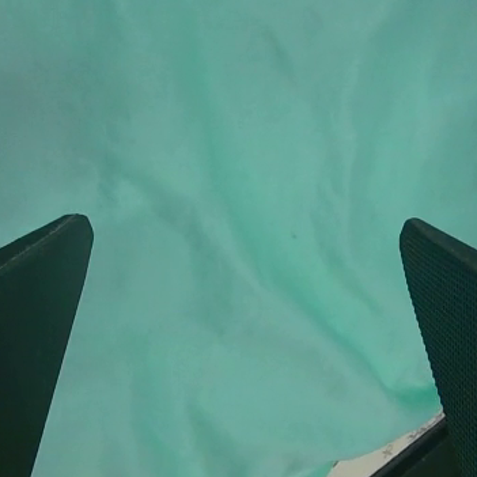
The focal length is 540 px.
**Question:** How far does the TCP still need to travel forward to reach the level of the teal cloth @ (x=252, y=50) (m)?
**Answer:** ~0.143 metres

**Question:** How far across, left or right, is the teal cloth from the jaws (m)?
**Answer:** 0.004 metres to the right

